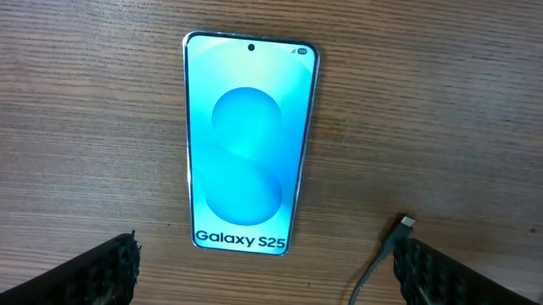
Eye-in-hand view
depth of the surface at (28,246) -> 21.2 cm
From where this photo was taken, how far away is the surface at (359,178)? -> 18.2 cm
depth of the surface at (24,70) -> 15.5 cm
